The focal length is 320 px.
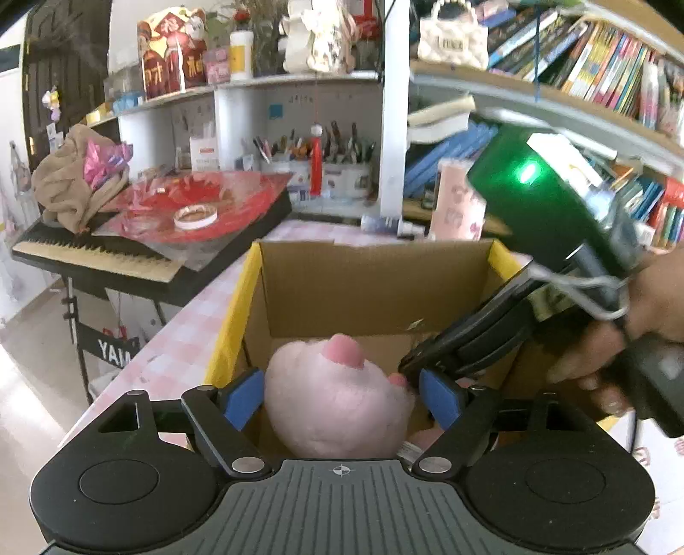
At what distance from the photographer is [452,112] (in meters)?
0.50

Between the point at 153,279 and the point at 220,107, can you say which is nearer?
the point at 153,279

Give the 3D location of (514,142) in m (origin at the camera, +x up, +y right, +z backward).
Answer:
(0.058, 0.065, -0.099)

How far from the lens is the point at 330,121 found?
2.523 feet

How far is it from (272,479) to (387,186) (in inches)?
22.52

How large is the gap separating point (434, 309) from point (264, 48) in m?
0.68

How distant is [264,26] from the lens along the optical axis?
1.740 feet

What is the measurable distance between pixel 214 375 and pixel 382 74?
20.99 inches

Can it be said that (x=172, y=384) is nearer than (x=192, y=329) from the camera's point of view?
Yes

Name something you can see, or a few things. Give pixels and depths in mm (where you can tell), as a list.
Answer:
- pink plush paw (334, 409)
- open cardboard box (371, 255): 294 mm
- keyboard (98, 255): 500 mm
- tape roll (196, 217): 502 mm

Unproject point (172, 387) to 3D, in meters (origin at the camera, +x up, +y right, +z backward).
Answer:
(-0.093, -0.173, -0.279)

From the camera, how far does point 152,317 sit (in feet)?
3.48

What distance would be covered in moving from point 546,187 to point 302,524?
0.12 meters

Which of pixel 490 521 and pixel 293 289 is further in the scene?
pixel 293 289

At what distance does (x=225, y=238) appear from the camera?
467 mm

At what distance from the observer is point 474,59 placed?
39.6 cm

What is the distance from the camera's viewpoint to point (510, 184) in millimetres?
103

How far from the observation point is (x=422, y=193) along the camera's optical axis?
61.9 centimetres
